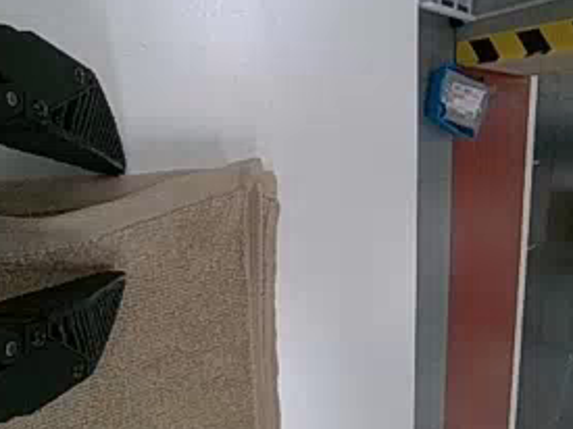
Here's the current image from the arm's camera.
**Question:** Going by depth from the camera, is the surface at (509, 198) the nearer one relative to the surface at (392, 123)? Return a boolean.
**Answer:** false

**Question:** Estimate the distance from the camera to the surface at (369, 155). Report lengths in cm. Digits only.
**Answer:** 32.1

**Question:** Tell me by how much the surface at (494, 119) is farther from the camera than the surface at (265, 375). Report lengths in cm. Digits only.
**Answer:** 197.4

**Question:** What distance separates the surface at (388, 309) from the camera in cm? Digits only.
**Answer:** 35.7

